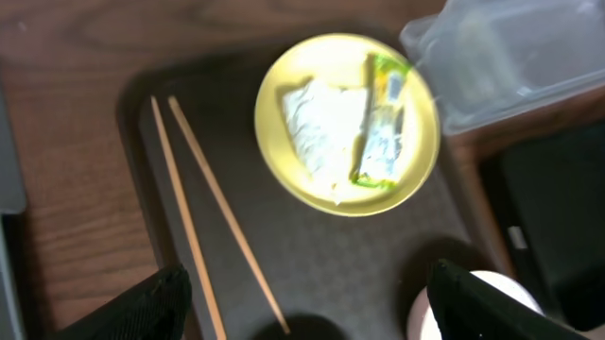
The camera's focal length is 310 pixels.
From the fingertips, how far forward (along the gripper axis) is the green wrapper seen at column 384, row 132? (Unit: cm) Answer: 20.6
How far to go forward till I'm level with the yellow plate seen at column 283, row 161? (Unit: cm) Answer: 18.7
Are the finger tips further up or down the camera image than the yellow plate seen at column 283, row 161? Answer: Down
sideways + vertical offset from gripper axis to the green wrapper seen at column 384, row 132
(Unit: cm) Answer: right 7.5; down 2.3
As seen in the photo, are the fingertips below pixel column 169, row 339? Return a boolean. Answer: False
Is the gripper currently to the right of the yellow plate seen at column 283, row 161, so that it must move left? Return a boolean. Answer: True
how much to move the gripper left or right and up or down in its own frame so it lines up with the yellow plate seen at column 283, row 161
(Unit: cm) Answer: left 2.0; down 4.5
